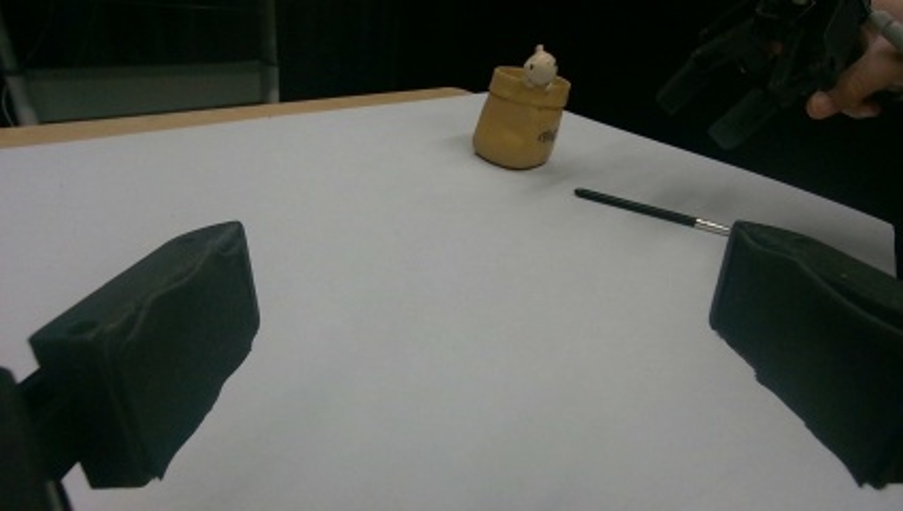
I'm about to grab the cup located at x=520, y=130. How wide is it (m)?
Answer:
Maybe 0.071 m.
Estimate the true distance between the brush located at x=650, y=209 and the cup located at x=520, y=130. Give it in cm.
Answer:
Looks like 13.2 cm.
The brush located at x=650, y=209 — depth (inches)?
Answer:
15.6 in or so.
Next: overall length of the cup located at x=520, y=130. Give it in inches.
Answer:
I make the cup located at x=520, y=130 about 4.0 in.
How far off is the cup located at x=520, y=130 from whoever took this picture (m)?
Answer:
Approximately 0.413 m.
